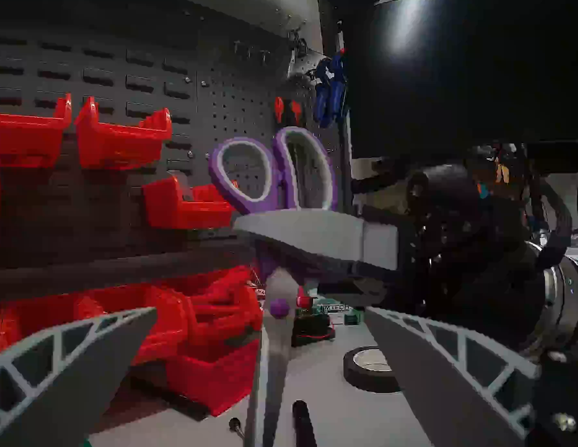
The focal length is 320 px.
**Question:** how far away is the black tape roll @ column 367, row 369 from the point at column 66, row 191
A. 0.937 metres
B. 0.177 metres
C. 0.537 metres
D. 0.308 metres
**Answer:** C

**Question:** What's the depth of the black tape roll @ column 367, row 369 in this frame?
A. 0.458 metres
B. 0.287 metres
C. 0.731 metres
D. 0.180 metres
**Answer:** A

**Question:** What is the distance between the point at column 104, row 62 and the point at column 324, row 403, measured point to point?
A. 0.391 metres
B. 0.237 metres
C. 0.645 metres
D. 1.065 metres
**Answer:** C

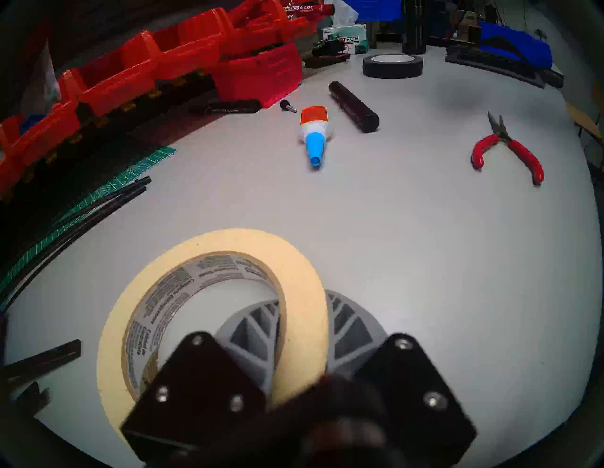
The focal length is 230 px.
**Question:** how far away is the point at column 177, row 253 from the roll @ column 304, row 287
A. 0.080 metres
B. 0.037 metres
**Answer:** A

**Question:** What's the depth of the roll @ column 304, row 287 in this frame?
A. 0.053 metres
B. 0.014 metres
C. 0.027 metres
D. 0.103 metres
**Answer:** D

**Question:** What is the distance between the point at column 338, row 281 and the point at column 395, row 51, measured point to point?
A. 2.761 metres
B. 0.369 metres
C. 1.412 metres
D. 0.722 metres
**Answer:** D

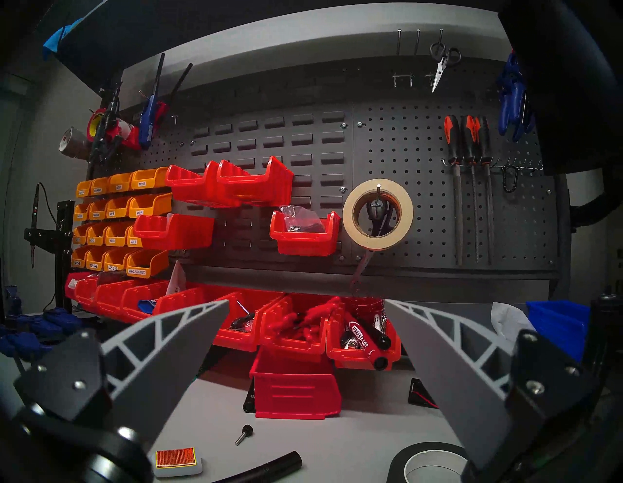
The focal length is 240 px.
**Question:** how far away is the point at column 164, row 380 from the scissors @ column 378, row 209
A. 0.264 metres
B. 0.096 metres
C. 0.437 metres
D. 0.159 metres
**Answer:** C

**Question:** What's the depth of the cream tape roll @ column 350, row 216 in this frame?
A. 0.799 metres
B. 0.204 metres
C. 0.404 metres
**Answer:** C

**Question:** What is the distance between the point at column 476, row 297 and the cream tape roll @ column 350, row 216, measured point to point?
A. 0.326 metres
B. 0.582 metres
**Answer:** A

